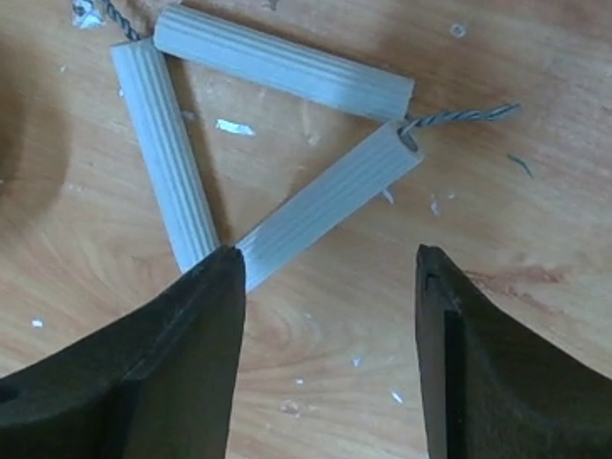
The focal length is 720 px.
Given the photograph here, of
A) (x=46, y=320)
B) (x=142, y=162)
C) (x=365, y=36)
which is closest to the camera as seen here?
(x=365, y=36)

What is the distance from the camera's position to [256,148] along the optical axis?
0.543 ft

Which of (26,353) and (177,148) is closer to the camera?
(177,148)

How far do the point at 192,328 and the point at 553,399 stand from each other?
50mm

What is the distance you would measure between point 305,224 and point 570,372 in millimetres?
82

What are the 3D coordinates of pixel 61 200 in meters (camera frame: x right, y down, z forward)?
(-0.059, -0.007, 0.180)

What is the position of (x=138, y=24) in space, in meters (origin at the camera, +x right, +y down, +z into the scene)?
(-0.036, -0.045, 0.158)

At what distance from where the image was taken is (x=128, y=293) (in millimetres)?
188

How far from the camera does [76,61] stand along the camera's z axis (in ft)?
0.541

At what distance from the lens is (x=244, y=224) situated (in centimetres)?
17.4

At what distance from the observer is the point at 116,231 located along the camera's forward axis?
18.1 centimetres

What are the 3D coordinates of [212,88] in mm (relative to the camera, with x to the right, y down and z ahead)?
(-20, -32, 161)

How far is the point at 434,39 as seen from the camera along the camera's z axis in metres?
0.148

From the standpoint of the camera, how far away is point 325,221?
0.157 m

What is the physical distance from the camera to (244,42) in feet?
0.488

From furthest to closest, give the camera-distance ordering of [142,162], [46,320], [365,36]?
[46,320] → [142,162] → [365,36]

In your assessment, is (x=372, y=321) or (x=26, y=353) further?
(x=26, y=353)

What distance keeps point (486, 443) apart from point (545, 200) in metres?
0.103

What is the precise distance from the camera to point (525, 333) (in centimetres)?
9.8

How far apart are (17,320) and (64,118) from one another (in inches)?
2.33

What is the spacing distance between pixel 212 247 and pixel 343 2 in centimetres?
6.4
